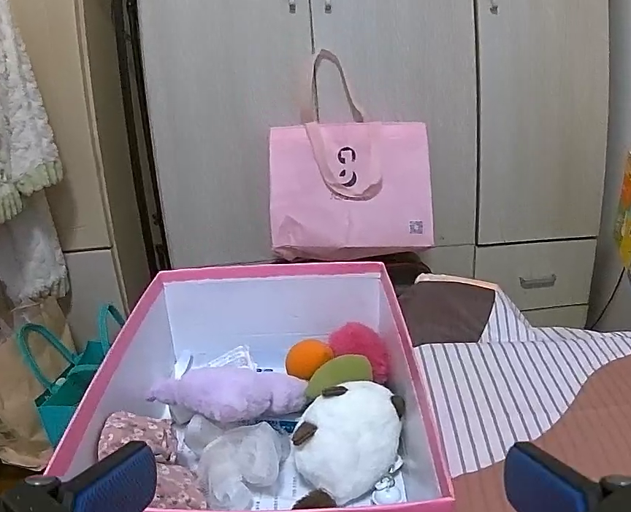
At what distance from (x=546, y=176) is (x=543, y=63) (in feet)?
0.88

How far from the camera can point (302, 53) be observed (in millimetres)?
1070

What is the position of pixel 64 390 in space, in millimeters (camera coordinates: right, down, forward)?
(-546, 279, 1067)

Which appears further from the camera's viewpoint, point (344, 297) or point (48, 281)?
point (48, 281)

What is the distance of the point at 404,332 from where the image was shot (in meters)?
0.37

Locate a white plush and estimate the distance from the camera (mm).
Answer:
(352, 435), 338 mm

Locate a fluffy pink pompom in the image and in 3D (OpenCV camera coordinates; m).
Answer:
(361, 344), at (0.038, 0.072, 0.442)

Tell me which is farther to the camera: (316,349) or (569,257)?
(569,257)

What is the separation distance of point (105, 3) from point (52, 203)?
521 mm

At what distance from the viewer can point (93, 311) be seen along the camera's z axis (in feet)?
4.44

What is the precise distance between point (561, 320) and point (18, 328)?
1.34 m

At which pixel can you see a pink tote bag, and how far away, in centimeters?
[347,190], 105.6 centimeters

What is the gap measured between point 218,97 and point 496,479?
939 millimetres

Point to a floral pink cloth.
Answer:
[144, 435]

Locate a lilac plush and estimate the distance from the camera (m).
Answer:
(227, 395), 0.358 m

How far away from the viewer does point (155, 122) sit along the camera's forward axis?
109.9cm

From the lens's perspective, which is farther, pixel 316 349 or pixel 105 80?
pixel 105 80

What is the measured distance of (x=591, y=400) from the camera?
44.5 cm

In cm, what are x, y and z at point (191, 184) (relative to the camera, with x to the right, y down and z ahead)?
(-26.5, -15.7, 115.1)

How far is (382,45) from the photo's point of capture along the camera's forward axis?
1.07m

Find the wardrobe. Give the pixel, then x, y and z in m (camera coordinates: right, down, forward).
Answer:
(377,16), at (0.126, -0.501, 1.052)

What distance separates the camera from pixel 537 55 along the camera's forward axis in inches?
43.16

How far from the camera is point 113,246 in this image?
1298 millimetres
